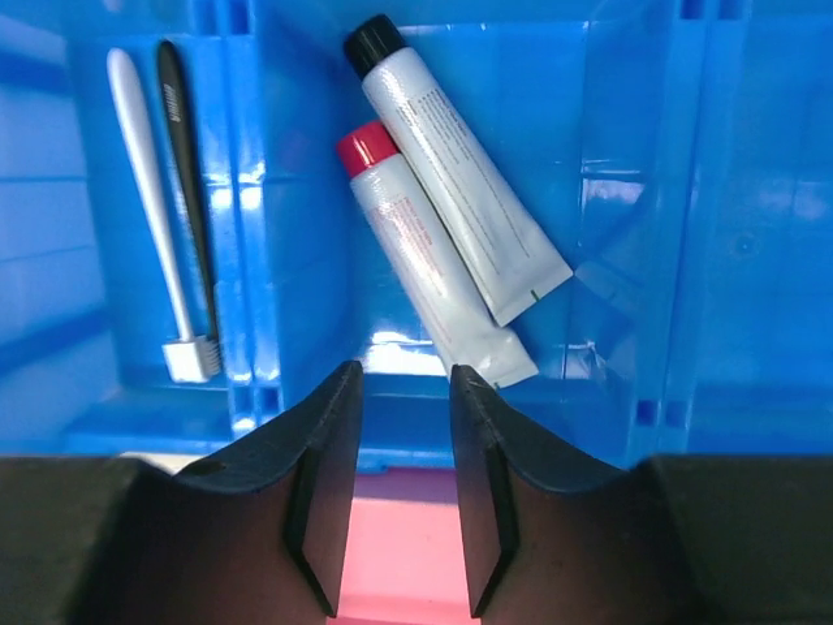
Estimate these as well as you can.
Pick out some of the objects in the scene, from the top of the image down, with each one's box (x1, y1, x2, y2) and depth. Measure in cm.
- blue plastic bin: [0, 0, 833, 470], 16.2 cm
- white tube with red cap: [344, 14, 573, 327], 26.9 cm
- black toothbrush: [157, 40, 219, 339], 26.6 cm
- white toothbrush: [107, 48, 220, 383], 29.8 cm
- white tube with red cap: [337, 122, 538, 387], 25.7 cm
- pink plastic bin: [331, 471, 476, 625], 34.1 cm

